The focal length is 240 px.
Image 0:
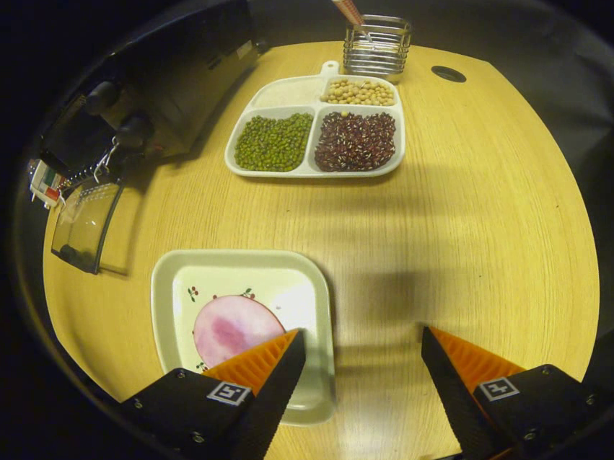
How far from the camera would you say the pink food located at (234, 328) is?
151 mm or so.
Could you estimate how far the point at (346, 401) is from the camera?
Roughly 124 mm.
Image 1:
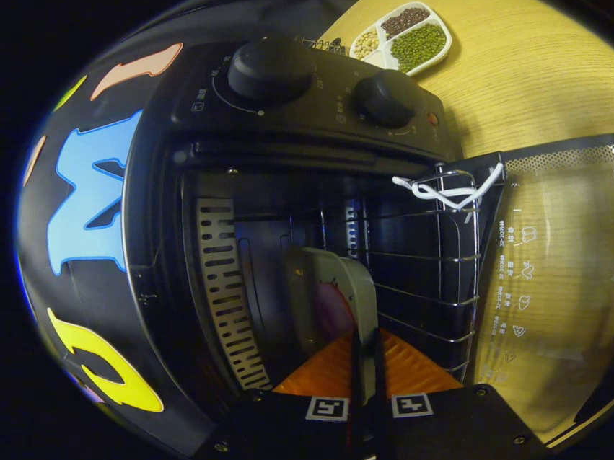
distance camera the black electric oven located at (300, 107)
It's about 93 mm away.
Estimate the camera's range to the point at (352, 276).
I'd say 136 mm.
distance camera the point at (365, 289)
Somewhere near 133 mm.
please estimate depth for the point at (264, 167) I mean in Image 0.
It's about 185 mm away.
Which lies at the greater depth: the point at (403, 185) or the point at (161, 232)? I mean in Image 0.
That's the point at (161, 232).
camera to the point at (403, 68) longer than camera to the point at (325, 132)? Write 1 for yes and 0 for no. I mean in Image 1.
1
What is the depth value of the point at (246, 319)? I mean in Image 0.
153 mm.
